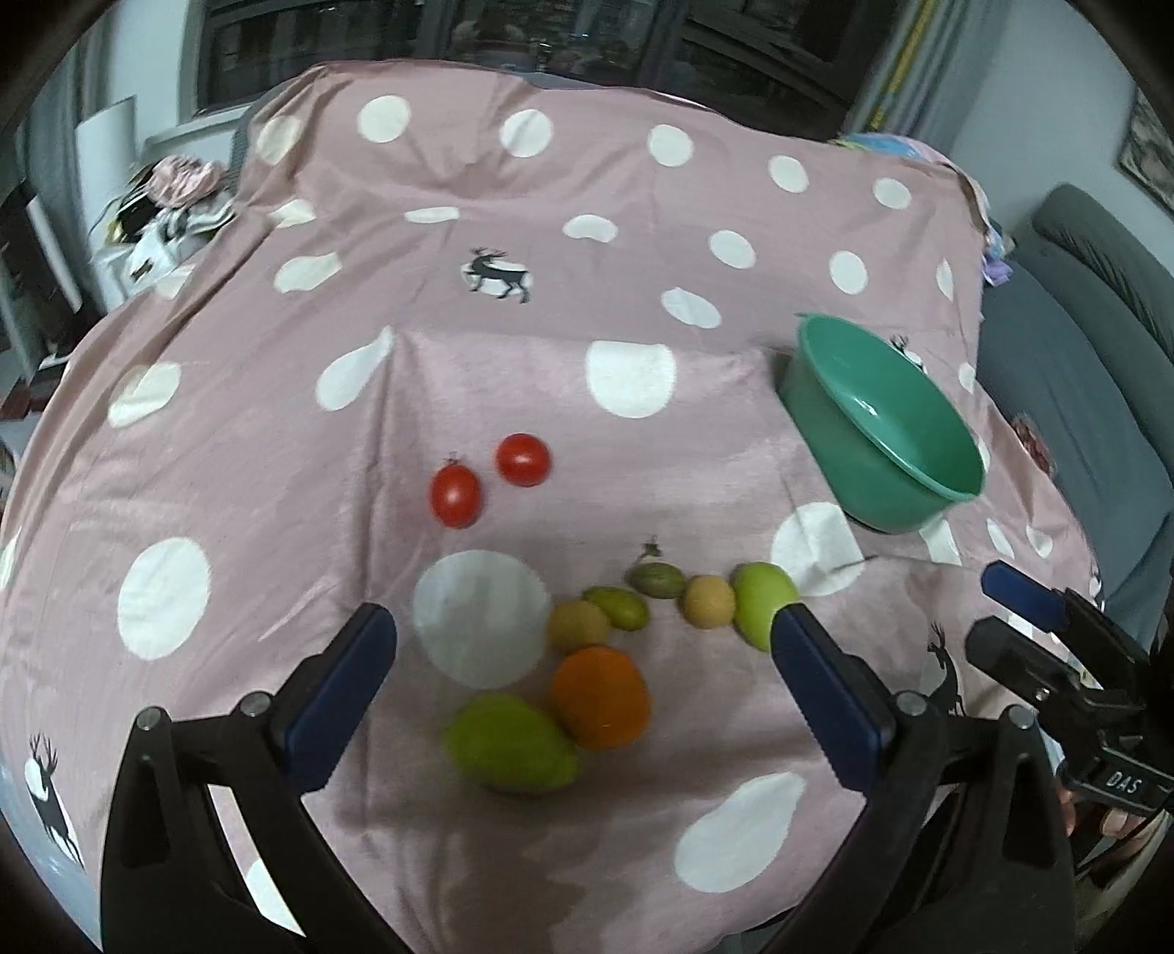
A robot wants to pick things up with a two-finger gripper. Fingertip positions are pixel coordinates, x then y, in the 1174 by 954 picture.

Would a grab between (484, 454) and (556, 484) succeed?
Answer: Yes

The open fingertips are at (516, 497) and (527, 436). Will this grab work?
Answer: Yes

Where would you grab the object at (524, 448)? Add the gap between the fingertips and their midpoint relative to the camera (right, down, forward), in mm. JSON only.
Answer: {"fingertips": [[517, 517], [530, 421]], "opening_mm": 69, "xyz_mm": [-36, -8, 251]}

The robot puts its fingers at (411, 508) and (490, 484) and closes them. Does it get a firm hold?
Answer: Yes

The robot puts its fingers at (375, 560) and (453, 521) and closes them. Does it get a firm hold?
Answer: No

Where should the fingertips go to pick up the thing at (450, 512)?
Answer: [[410, 505], [502, 505]]

